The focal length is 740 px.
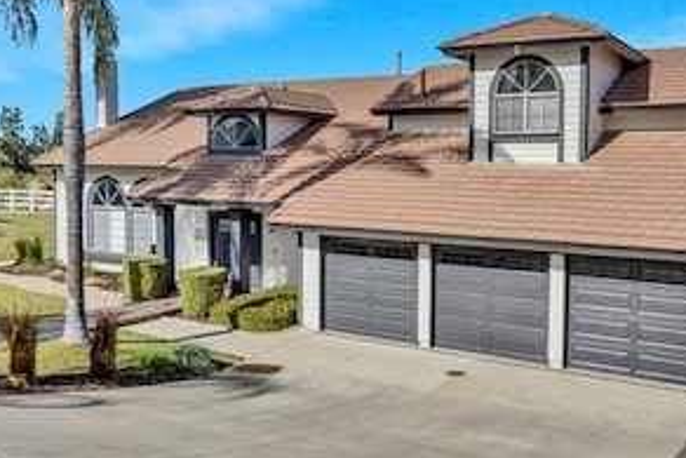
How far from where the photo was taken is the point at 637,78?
1648cm

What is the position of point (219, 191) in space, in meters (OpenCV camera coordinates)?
(-3.25, -1.03, 19.77)

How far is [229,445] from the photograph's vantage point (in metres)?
9.33

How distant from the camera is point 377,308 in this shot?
15.8 metres

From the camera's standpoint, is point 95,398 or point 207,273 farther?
point 207,273

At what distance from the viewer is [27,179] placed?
56.8 metres

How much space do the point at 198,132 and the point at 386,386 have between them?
13.1 m

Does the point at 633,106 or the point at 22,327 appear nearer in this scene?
the point at 22,327

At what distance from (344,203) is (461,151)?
3084 millimetres

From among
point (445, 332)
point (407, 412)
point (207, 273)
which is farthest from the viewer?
point (207, 273)

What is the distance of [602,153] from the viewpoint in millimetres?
15296

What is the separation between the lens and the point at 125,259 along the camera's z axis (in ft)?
73.2

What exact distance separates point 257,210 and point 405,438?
10402mm

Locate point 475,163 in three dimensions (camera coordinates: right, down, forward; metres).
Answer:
(2.92, -1.46, 16.14)

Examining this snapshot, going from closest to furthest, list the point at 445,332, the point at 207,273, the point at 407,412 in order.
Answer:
the point at 407,412 < the point at 445,332 < the point at 207,273

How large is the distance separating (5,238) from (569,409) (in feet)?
85.1

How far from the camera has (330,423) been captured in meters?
10.5

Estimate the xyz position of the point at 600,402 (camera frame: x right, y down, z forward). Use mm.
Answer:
(4032, 2697, 11744)

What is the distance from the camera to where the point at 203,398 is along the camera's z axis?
11.7 m

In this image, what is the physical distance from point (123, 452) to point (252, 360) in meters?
5.76

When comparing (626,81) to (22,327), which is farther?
(626,81)

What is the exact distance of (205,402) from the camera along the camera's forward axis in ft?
37.4

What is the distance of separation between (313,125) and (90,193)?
7.48 metres
